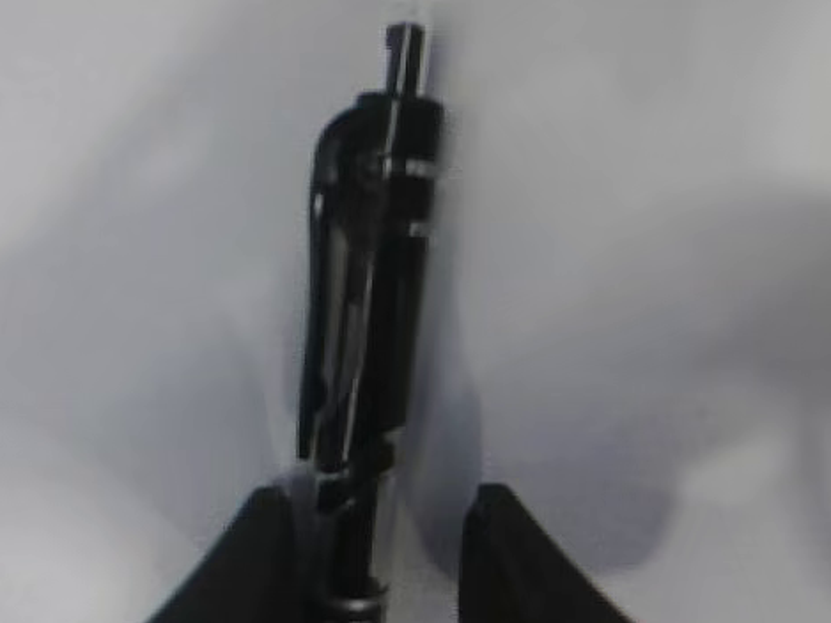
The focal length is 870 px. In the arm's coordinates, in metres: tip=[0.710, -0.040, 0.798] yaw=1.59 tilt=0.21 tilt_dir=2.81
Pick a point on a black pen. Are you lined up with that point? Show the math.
Black pen: pixel (369, 365)
Where the gripper would land: (372, 512)
Gap right in the image ≈ -0.001 m
Gap up in the image ≈ 0.022 m
Image right, in the arm's axes = (cos(yaw), sin(yaw)) = (cos(1.59), sin(1.59)) = (-0.019, 1.000)
Image up, in the arm's axes = (-sin(yaw), cos(yaw)) = (-1.000, -0.019)
Move = gap right × image right + gap up × image up = -0.001 × (-0.019, 1.000) + 0.022 × (-1.000, -0.019) = (-0.022, -0.001) m
New position = tip + move = (0.710, -0.040) + (-0.022, -0.001) = (0.688, -0.041) m
Distance to move = √((-0.022)² + (-0.001)²) = 0.022 m
Lined up (within 0.02 m)? 0.022 ≥ 0.02, so no
